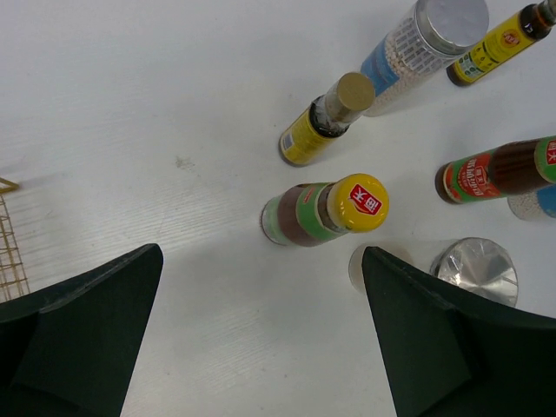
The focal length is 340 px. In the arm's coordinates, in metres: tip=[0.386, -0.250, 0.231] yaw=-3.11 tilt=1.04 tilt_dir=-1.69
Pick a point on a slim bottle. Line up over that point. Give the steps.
Slim bottle: pixel (328, 116)
Going straight down, the gripper lands at: (219, 256)
Error right in the image: about 0.066 m
Error up in the image: about 0.102 m
Image right, in the arm's axes = (cos(yaw), sin(yaw)) = (cos(-3.11), sin(-3.11)) = (-1.000, -0.032)
Image up, in the arm's axes = (-sin(yaw), cos(yaw)) = (0.032, -1.000)
Move = error right * image right + error up * image up = 0.066 * (-1.000, -0.032) + 0.102 * (0.032, -1.000) = (-0.063, -0.104) m
Target = tip + move = (0.386, -0.250) + (-0.063, -0.104) = (0.323, -0.354) m
Length of the move = sqrt((-0.063)^2 + (-0.104)^2) = 0.122 m
Lined up to begin with (within 0.02 m)? 0.122 >= 0.02, so no
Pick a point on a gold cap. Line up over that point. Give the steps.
Gold cap: pixel (350, 95)
Going straight down, the gripper lands at: (219, 256)
Error right in the image: about 0.071 m
Error up in the image: about 0.106 m
Image right, in the arm's axes = (cos(yaw), sin(yaw)) = (cos(-3.11), sin(-3.11)) = (-1.000, -0.032)
Image up, in the arm's axes = (-sin(yaw), cos(yaw)) = (0.032, -1.000)
Move = error right * image right + error up * image up = 0.071 * (-1.000, -0.032) + 0.106 * (0.032, -1.000) = (-0.068, -0.108) m
Target = tip + move = (0.386, -0.250) + (-0.068, -0.108) = (0.318, -0.358) m
Length of the move = sqrt((-0.068)^2 + (-0.108)^2) = 0.128 m
Lined up to begin with (within 0.02 m)? 0.128 >= 0.02, so no
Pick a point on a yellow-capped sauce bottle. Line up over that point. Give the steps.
Yellow-capped sauce bottle: pixel (530, 25)
Going straight down, the gripper lands at: (219, 256)
Error right in the image: about 0.280 m
Error up in the image: about 0.220 m
Image right, in the arm's axes = (cos(yaw), sin(yaw)) = (cos(-3.11), sin(-3.11)) = (-1.000, -0.032)
Image up, in the arm's axes = (-sin(yaw), cos(yaw)) = (0.032, -1.000)
Move = error right * image right + error up * image up = 0.280 * (-1.000, -0.032) + 0.220 * (0.032, -1.000) = (-0.273, -0.229) m
Target = tip + move = (0.386, -0.250) + (-0.273, -0.229) = (0.113, -0.479) m
Length of the move = sqrt((-0.273)^2 + (-0.229)^2) = 0.356 m
Lined up to begin with (within 0.02 m)? 0.356 >= 0.02, so no
